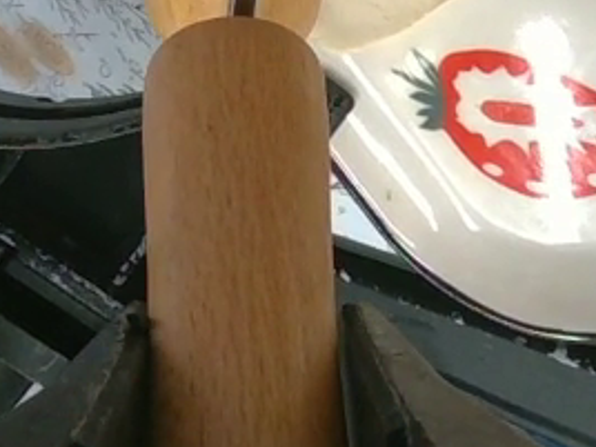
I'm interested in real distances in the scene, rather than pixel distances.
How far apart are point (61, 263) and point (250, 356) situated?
0.131 meters

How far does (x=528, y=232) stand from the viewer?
263mm

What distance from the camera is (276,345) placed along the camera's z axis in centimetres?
12.1

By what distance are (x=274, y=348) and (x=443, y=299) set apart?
21.0cm

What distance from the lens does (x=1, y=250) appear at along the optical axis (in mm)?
234

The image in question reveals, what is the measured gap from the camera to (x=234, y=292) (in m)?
0.124

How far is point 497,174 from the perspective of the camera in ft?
0.825

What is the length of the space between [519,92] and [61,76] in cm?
22.1

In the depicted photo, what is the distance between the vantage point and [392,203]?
28.2cm

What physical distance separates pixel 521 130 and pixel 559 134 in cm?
1.1

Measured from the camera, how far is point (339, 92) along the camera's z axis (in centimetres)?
26.2

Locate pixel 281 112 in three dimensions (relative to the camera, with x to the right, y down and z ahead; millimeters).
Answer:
(-3, -16, 140)

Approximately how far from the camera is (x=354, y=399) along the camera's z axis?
123 millimetres

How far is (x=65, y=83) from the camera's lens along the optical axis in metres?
0.386

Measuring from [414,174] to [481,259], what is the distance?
1.20 inches

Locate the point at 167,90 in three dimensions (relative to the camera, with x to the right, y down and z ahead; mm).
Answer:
(-20, -20, 143)

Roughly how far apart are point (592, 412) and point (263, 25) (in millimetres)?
219

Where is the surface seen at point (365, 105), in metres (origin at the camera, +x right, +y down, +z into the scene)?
(0.018, -0.033, 0.265)
